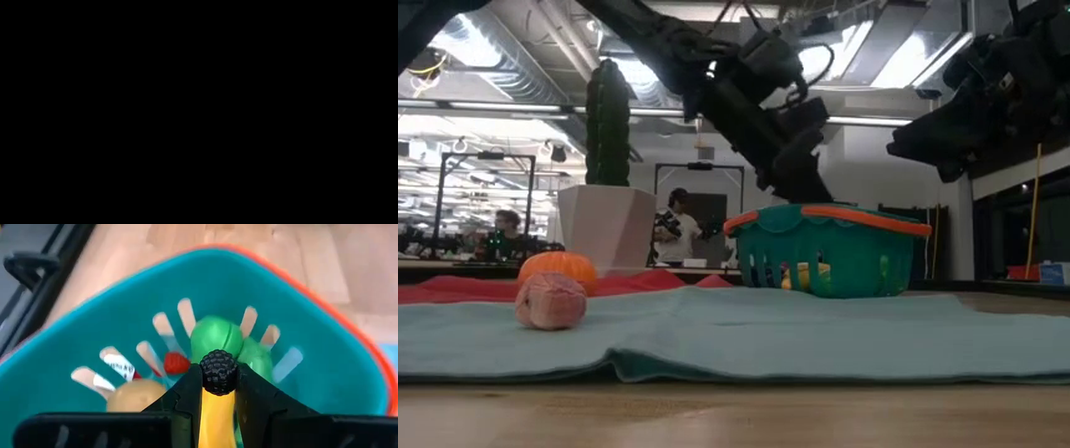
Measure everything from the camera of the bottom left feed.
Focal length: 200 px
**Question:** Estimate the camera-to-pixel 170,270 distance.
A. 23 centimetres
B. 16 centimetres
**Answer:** B.

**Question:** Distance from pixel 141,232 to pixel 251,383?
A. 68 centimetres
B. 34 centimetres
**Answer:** B.

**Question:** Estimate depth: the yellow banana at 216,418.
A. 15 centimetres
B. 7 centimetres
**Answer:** A.

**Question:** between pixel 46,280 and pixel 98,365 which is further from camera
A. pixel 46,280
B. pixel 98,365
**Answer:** A.

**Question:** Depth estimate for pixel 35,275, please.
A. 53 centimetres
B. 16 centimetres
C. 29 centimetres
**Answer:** C.

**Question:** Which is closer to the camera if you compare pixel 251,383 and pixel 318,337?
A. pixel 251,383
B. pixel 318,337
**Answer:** A.

